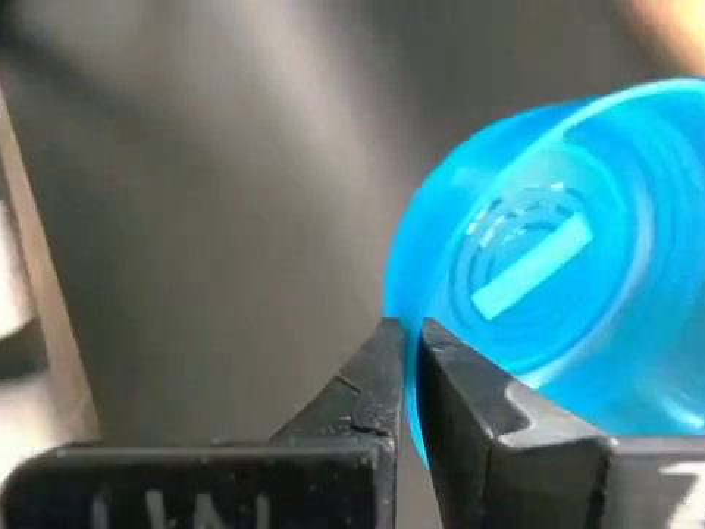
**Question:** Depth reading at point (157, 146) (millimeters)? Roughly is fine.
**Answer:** 328 mm.

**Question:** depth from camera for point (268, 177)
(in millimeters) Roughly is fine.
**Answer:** 294 mm.

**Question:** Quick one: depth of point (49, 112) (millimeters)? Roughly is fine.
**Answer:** 370 mm.

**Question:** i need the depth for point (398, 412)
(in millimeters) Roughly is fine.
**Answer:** 67 mm.

